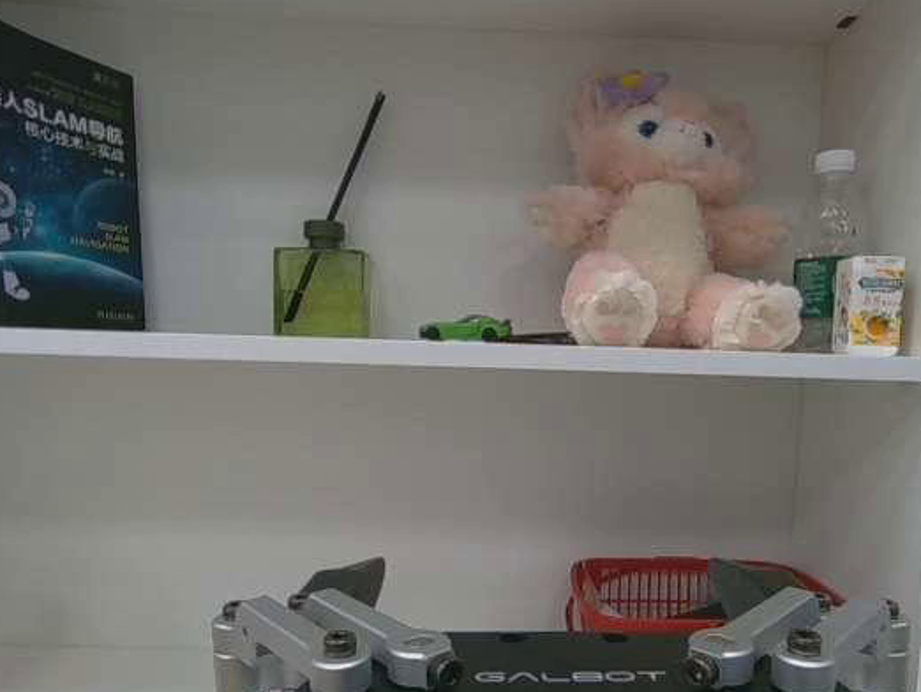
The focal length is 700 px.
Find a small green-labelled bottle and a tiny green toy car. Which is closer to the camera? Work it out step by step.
Small green-labelled bottle: at (320, 278), depth ~ 69.2 cm
Tiny green toy car: at (477, 327), depth ~ 56.2 cm
Compare the depths: 56.2 < 69.2
Closer: tiny green toy car
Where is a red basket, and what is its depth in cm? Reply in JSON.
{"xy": [621, 595], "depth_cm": 75.7}
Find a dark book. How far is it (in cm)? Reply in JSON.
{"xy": [41, 154], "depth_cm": 60.9}
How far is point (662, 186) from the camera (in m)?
0.63
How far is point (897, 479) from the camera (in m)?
0.58
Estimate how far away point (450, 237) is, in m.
0.73
